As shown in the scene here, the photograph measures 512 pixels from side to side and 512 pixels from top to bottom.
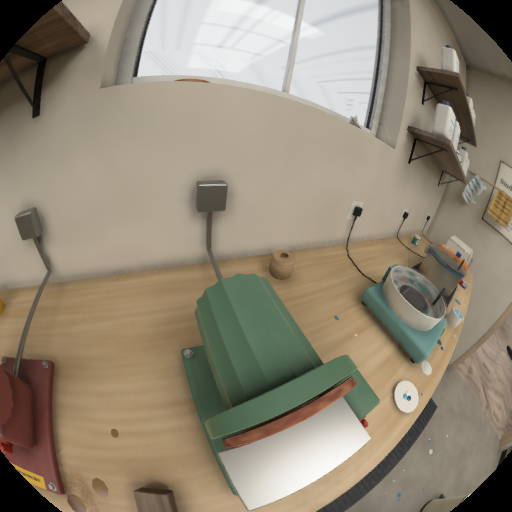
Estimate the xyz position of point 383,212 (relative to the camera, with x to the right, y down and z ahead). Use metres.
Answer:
(0.640, -0.218, 0.809)

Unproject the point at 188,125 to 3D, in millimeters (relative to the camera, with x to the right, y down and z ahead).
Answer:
(-142, -275, 326)

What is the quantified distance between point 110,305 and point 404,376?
2.385 ft

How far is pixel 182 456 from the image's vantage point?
163mm

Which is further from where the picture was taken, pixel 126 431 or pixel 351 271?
pixel 351 271

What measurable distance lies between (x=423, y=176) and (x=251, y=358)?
1.362 meters

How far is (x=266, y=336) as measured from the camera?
7.02 inches

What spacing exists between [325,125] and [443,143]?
1.897ft

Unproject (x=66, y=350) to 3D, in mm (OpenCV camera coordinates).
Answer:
(-403, 201, 233)

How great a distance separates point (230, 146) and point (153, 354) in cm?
47.0

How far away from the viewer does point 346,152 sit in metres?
0.520

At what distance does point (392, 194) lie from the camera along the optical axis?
0.759 metres

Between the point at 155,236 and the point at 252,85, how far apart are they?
501mm

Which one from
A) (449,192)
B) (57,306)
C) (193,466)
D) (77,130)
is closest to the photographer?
(193,466)

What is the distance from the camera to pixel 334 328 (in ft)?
1.375

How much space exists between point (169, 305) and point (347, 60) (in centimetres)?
332.4

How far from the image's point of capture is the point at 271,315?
204 mm

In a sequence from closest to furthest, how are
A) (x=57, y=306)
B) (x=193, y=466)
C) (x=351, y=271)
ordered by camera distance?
(x=193, y=466) < (x=57, y=306) < (x=351, y=271)

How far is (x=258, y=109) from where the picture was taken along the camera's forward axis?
0.358 m

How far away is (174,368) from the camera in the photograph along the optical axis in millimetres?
291

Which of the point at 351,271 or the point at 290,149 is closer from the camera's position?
the point at 290,149

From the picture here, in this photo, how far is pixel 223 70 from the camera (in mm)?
1981
